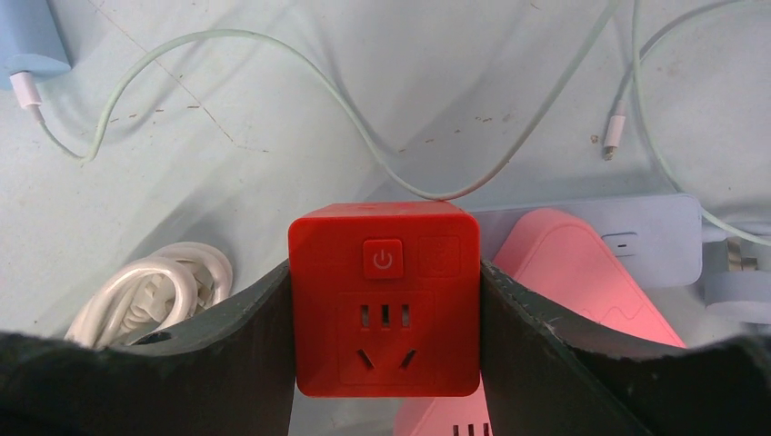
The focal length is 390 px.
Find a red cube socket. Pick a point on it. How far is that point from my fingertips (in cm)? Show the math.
Where the fingertips would meet: at (387, 264), depth ≈ 14.9 cm
Red cube socket: at (384, 256), depth ≈ 11.5 cm
Ahead = object depth - fingertip depth = 11.5 - 14.9 = -3.4 cm
Right of the fingertips ≈ -0.1 cm
Down from the fingertips ≈ -0.6 cm
Straight-line distance = √(ahead² + right² + down²) = √((-3.4)² + (-0.1)² + (-0.6)²) = 3.5 cm
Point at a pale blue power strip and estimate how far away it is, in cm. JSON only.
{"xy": [646, 226], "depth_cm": 17.8}
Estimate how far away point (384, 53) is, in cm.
20.3
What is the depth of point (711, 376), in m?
0.04
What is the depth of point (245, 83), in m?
0.21
